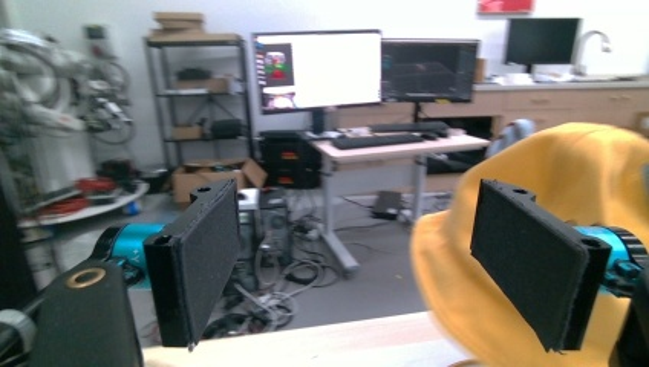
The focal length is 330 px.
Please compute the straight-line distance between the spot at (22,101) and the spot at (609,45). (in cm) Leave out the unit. 432
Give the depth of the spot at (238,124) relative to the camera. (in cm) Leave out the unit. 281
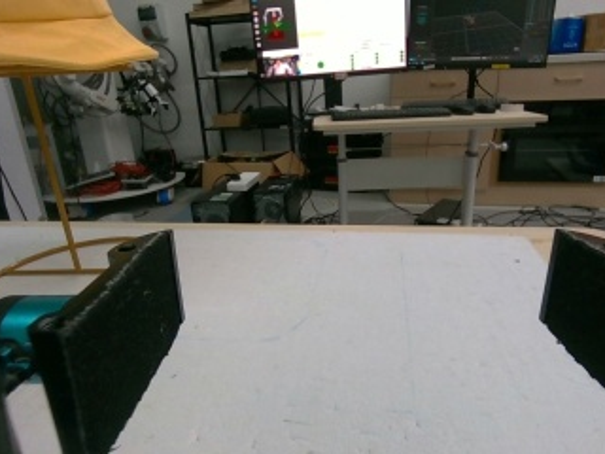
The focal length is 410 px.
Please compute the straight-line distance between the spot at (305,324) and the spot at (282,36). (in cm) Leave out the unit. 160
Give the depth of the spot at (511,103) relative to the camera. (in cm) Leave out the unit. 225
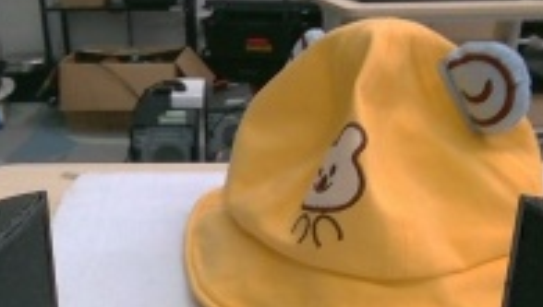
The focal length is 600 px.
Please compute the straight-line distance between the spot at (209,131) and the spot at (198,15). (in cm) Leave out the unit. 147
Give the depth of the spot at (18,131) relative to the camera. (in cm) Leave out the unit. 256
